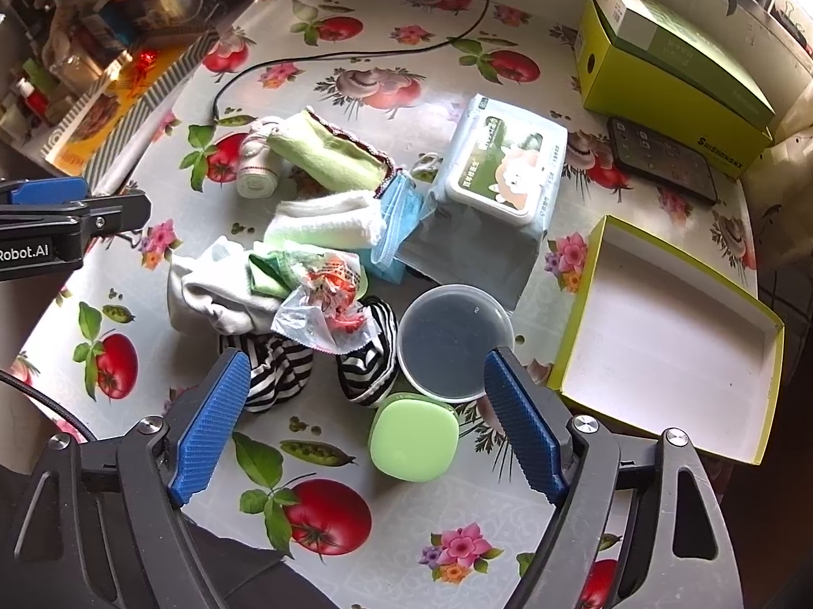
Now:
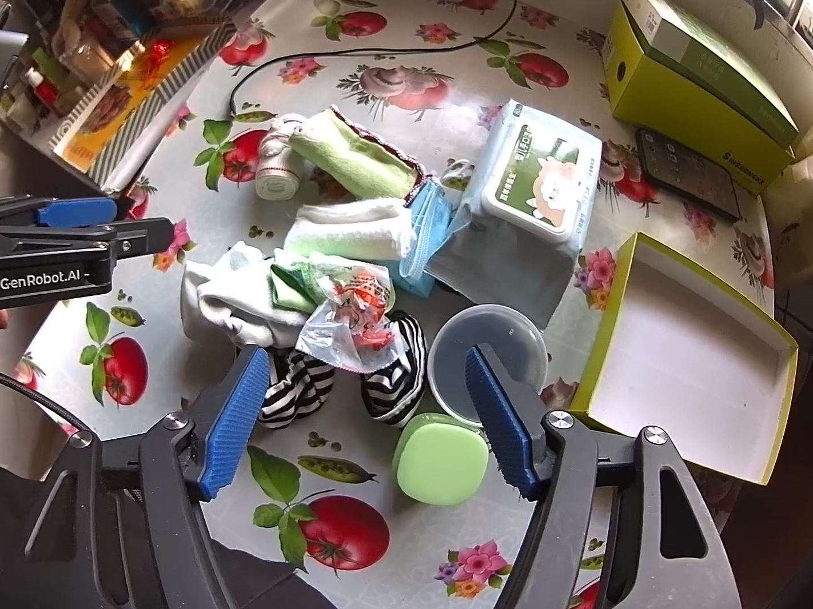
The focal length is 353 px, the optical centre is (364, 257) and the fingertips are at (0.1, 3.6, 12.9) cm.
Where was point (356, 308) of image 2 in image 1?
[328, 292]
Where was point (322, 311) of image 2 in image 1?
[296, 296]
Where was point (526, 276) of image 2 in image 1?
[493, 259]
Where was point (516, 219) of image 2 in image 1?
[479, 203]
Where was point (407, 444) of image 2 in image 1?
[382, 423]
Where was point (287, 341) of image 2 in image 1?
[265, 327]
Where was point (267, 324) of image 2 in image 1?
[246, 310]
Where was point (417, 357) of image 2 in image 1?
[389, 340]
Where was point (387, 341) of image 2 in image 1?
[359, 324]
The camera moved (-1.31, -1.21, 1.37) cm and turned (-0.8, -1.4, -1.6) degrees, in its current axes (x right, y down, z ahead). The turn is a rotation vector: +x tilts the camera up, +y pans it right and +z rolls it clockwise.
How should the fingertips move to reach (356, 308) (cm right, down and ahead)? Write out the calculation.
Same point in image 1: (328, 292)
Lens distortion: small
Corrected for the turn = (328, 292) rotated by (0.8, 1.4, 1.6) degrees = (336, 286)
Shift in y = 286 - 308 = -22 px
Pixels from centre = 286 - 257 = 29 px
Depth = (focal length * move down - pixels from centre * move ahead) / shift = (353 * (-1.21) - 29 * 1.37) / (-22) = (-427.13 - 39.73) / (-22) = -466.86 / (-22) = 21.2 cm
Right of the camera = (x - centre x) * depth / focal length = (356 - 364) * 21.2 / 353 = -0.5 cm
Down from the camera = (y - centre y) * depth / focal length = (308 - 257) * 21.2 / 353 = 3.1 cm
Offset = (right, down, depth) - fingertips = (-0.5, 3.1, 21.2) - (0.1, 3.6, 12.9) = (-0.6, -0.5, 8.3) cm
Between the fingers? no
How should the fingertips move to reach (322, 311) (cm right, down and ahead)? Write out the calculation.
Same point in image 1: (296, 296)
Lens distortion: small
Corrected for the turn = (296, 296) rotated by (0.8, 1.4, 1.6) degrees = (304, 289)
Shift in y = 289 - 311 = -22 px
Pixels from centre = 289 - 257 = 32 px
Depth = (focal length * move down - pixels from centre * move ahead) / shift = (353 * (-1.21) - 32 * 1.37) / (-22) = (-427.13 - 43.84) / (-22) = -470.97 / (-22) = 21.4 cm
Right of the camera = (x - centre x) * depth / focal length = (322 - 364) * 21.4 / 353 = -2.5 cm
Down from the camera = (y - centre y) * depth / focal length = (311 - 257) * 21.4 / 353 = 3.3 cm
Offset = (right, down, depth) - fingertips = (-2.5, 3.3, 21.4) - (0.1, 3.6, 12.9) = (-2.6, -0.3, 8.5) cm
Between the fingers? no
